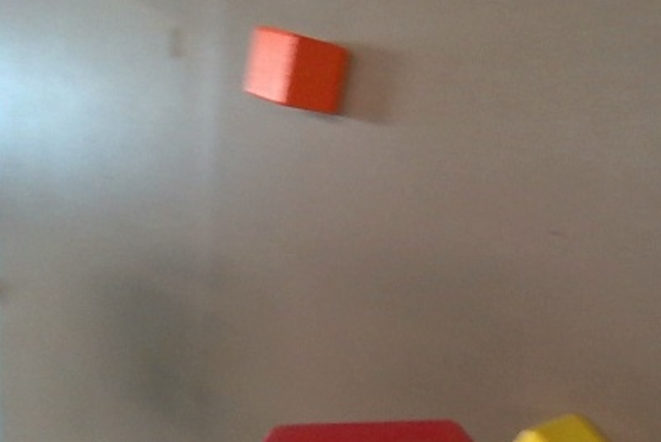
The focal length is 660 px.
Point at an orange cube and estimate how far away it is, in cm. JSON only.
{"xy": [294, 70], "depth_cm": 46.2}
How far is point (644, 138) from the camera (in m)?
0.337
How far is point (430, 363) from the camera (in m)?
0.452
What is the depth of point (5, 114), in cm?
106.3
